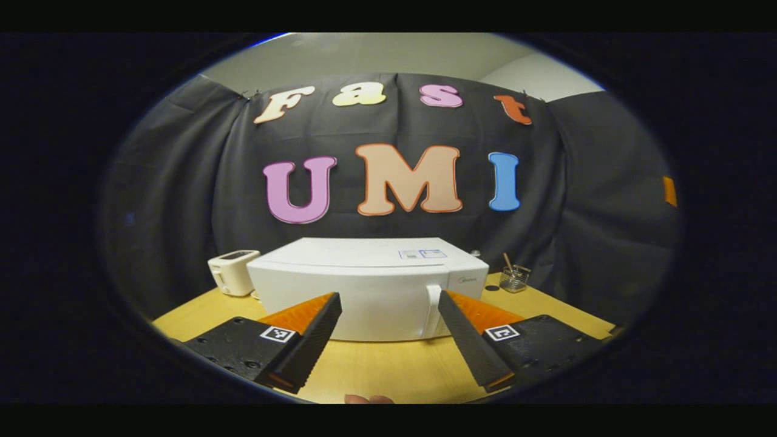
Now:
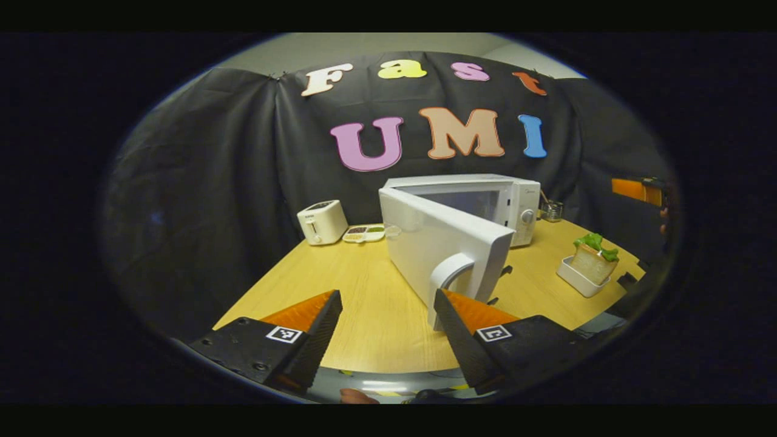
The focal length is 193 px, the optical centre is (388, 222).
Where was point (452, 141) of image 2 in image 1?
[391, 192]
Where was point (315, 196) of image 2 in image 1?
[241, 241]
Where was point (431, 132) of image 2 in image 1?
[366, 179]
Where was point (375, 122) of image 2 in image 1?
[306, 163]
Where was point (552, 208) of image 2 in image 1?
[515, 276]
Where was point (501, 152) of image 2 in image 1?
[458, 205]
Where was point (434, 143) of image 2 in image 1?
[367, 194]
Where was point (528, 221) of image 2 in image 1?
hidden
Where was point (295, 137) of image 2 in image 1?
[232, 172]
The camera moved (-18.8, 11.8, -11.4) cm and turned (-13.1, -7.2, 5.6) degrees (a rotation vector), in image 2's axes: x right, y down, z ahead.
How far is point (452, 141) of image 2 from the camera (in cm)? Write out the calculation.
In image 1: (391, 192)
Lens distortion: too large to triangulate
Depth: about 70.4 cm
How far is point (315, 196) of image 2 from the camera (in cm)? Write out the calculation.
In image 1: (241, 241)
Lens distortion: too large to triangulate
Depth: about 81.3 cm
